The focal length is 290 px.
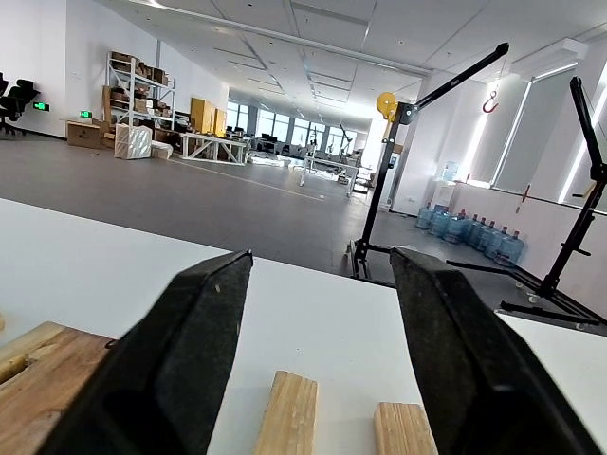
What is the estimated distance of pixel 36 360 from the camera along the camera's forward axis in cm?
19.5

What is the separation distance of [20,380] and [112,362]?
0.201 meters

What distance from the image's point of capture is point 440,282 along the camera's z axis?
6.8 centimetres

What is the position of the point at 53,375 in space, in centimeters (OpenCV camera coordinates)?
(-16.7, 8.7, 18.6)

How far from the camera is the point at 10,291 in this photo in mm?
288

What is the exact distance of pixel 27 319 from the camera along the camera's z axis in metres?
0.257

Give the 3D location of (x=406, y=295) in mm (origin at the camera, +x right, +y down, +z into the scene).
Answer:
(29, 16, 87)

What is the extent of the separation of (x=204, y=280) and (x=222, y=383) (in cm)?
2.9

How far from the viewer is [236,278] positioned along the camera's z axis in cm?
8.6

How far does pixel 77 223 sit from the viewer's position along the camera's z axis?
0.471 m

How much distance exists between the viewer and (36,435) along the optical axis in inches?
5.98

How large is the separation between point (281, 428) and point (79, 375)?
13.8cm

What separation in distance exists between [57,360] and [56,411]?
0.145 feet

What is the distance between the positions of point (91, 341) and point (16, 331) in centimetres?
8.3

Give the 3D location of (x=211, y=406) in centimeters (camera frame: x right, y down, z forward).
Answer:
(-2.4, 4.0, 7.0)

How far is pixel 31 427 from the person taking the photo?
0.155 metres

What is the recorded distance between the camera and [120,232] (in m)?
0.474
